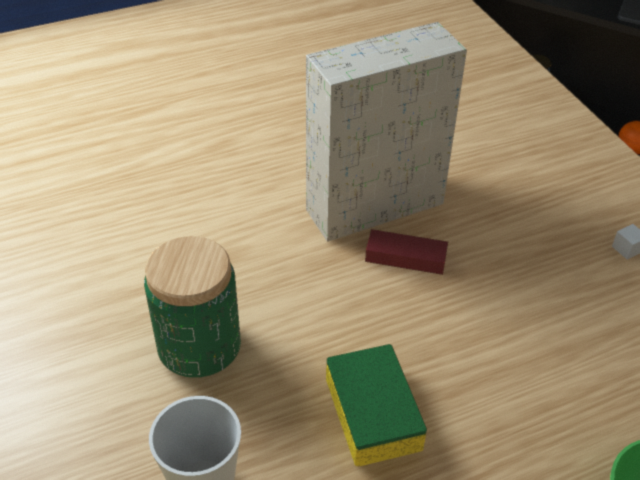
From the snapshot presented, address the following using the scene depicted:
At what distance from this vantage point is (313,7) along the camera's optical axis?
4.556 ft

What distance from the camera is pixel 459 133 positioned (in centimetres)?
116.5

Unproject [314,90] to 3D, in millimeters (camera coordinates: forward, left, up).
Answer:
(906, 6, 157)

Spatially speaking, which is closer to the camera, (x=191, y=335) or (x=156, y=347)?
(x=191, y=335)

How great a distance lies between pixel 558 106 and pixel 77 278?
2.268 feet

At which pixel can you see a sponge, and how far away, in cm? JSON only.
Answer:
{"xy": [375, 405], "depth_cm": 81.6}

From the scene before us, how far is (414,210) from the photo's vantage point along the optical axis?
104.9 centimetres

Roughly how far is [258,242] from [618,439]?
0.446 m

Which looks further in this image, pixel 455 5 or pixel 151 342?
pixel 455 5

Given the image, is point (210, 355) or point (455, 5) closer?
point (210, 355)

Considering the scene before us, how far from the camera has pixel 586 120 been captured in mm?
1188

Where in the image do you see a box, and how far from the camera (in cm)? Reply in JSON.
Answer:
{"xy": [380, 127], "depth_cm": 92.9}

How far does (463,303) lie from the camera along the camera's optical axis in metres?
0.954

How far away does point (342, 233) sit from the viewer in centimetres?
101.9

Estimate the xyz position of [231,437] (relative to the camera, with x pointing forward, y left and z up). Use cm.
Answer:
(76.4, 7.8, -17.5)

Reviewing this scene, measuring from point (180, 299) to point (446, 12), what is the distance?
795 millimetres

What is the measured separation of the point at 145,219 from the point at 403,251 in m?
0.313

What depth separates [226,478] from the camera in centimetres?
74.1

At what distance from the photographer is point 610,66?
187.6 centimetres
